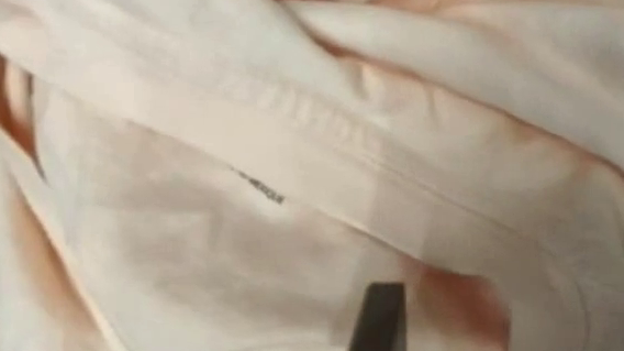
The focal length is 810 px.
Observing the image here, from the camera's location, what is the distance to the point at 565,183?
185mm

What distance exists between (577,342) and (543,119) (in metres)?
0.053

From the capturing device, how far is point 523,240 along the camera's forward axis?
18.3cm

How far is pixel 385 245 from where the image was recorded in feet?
0.634

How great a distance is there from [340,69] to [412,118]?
2.0 centimetres

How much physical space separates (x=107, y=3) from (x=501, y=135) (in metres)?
0.094

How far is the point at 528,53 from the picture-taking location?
0.185 m

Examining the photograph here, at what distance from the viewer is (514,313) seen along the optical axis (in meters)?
0.180

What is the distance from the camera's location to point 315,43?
19.1cm

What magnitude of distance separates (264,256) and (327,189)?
2.2 centimetres

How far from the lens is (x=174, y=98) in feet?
0.645

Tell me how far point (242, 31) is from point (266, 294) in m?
0.060

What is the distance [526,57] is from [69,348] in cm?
14.0

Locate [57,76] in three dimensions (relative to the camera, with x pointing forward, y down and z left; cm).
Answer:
(20.4, -2.3, 5.8)

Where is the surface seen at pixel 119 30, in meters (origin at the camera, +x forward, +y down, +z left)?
(0.195, -0.033, 0.042)

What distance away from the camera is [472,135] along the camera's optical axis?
189 mm

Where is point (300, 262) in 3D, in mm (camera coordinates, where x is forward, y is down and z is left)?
(194, 21, 2)

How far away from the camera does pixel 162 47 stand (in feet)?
0.637
